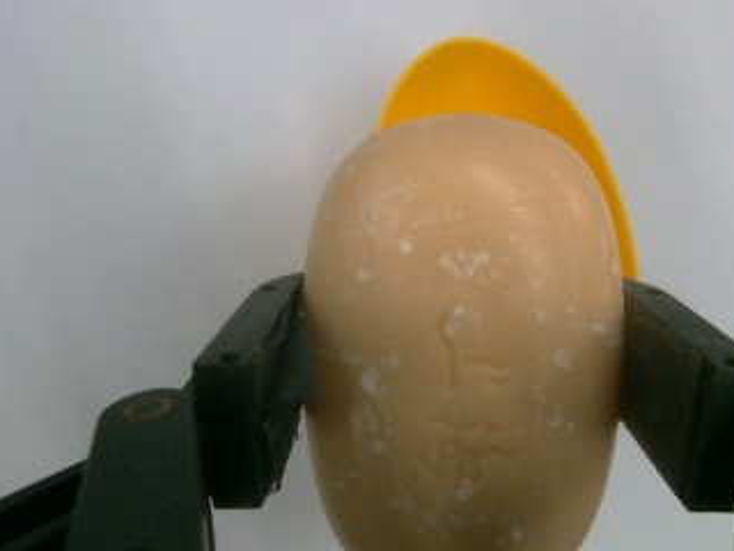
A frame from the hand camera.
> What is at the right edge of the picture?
A dark gripper finger
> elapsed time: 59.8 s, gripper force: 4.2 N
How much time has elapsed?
59.8 s
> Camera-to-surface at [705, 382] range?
About 64 mm
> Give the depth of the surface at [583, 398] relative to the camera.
About 75 mm
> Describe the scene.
Two dark gripper fingers are on either side of a smooth, rounded tan object with whitish specks and faint marks on its surface. Part of a curved yellow-orange object shows behind it. The background is a plain, pale surface.
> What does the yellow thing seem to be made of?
Probably plastic
